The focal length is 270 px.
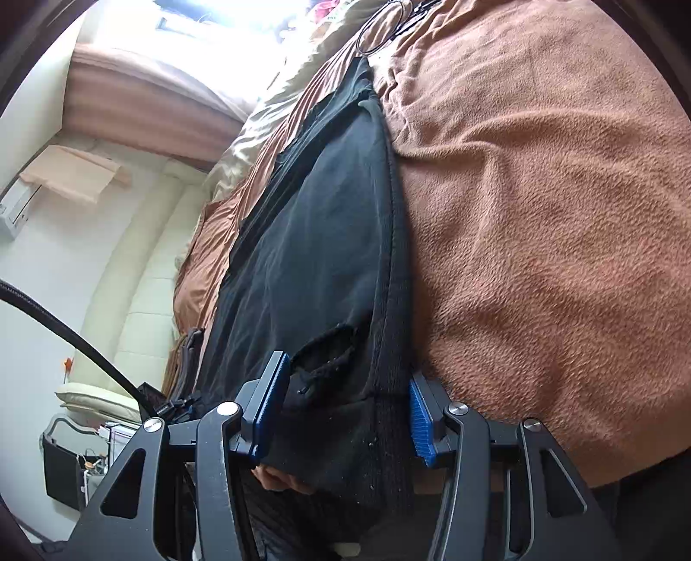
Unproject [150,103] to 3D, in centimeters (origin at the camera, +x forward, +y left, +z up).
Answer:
(107.1, 121.3, 119.4)

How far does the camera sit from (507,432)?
72 mm

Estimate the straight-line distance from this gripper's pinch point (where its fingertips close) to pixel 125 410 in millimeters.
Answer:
1411

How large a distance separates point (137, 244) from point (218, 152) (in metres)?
0.79

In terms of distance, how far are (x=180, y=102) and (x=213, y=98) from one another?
226 millimetres

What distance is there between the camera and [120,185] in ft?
4.26

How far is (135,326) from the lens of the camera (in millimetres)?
1009

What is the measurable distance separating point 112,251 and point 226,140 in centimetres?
99.2

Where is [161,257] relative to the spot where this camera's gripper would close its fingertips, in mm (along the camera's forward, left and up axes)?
(1161, 1025, 240)

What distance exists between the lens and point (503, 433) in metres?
0.07

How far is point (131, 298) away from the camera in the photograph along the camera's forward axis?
1.07 meters

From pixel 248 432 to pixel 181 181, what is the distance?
214.4 centimetres

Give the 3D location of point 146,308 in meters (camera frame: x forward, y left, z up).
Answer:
(1.086, 0.961, -0.070)

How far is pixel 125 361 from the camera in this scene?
2.946 feet

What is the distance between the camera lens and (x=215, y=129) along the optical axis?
54.24 inches

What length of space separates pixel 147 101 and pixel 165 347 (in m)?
1.51

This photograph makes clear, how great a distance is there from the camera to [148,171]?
4.886 ft

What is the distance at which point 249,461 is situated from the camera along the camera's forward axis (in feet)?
0.22

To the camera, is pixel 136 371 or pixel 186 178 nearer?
pixel 136 371

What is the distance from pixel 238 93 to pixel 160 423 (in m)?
1.82

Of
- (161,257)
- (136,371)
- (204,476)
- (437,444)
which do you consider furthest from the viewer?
(161,257)

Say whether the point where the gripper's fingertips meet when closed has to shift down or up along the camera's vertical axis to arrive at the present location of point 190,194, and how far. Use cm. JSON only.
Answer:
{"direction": "up", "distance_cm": 74.0}

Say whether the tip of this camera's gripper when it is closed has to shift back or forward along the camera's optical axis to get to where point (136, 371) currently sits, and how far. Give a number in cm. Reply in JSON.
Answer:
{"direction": "forward", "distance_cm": 77.0}

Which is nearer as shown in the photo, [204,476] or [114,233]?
[204,476]

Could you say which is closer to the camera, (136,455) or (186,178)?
(136,455)

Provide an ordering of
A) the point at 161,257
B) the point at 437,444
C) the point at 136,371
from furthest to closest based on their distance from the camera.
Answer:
the point at 161,257 > the point at 136,371 > the point at 437,444

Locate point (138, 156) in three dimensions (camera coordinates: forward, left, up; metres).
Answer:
(1.329, 1.428, 0.956)
